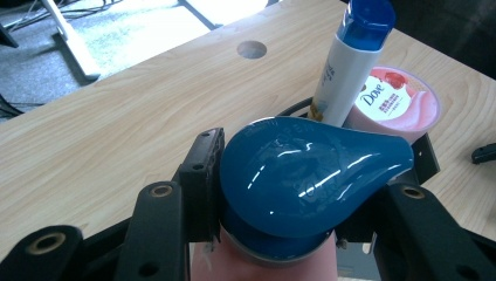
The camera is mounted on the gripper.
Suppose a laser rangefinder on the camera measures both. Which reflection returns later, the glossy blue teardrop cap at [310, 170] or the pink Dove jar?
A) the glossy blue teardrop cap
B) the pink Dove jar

B)

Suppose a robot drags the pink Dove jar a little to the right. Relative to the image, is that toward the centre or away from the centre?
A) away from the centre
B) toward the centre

A)

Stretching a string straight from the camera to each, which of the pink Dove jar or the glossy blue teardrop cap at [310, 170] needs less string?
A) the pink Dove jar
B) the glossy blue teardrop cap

B)

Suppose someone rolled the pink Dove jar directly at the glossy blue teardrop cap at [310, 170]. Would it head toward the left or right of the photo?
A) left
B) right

A)

